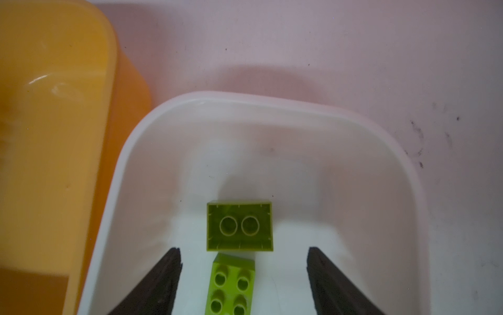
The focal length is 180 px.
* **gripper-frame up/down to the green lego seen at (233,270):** down by 3.6 centimetres
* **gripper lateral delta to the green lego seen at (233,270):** left by 0.5 centimetres
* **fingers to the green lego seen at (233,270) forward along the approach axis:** 1.6 centimetres
